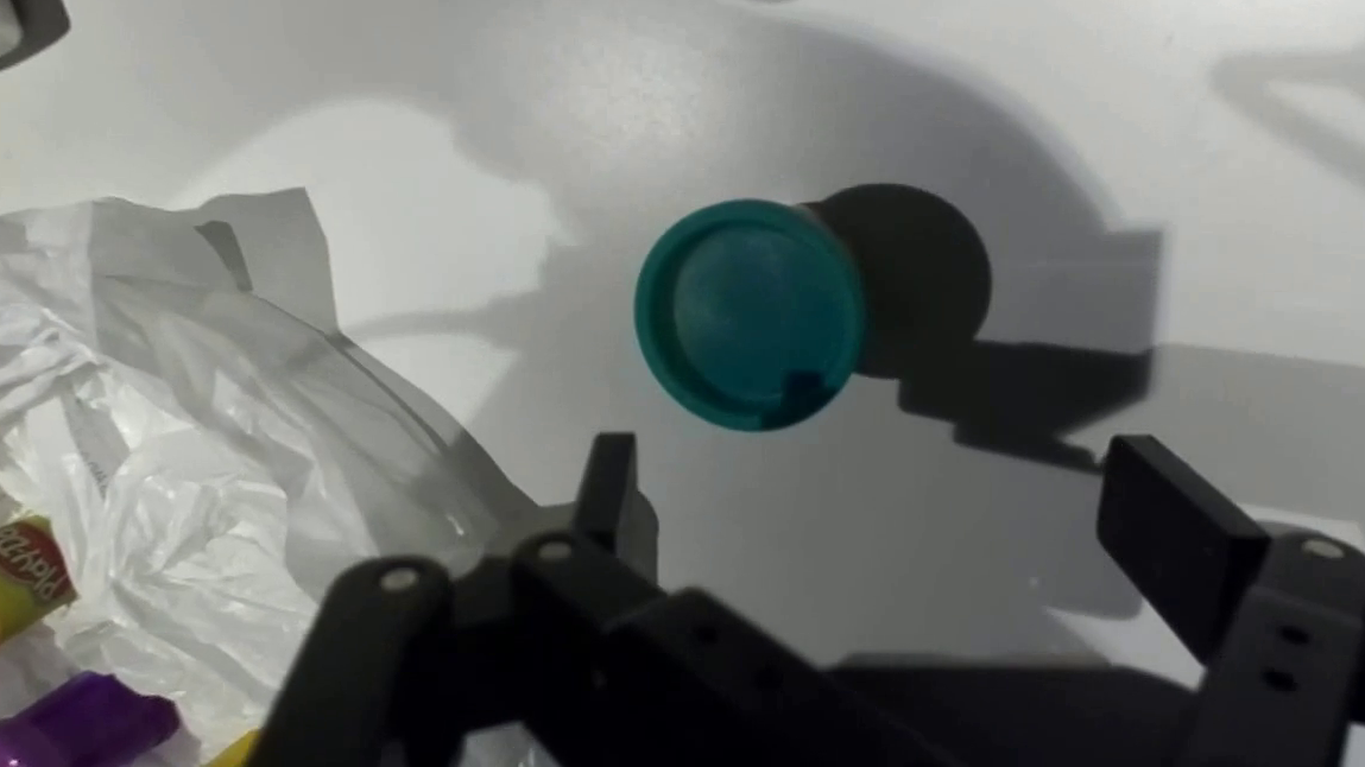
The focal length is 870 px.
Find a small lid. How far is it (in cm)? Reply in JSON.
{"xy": [749, 290], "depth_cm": 18.7}
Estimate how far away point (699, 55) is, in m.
0.23
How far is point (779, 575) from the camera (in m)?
0.27
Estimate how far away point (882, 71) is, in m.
0.22
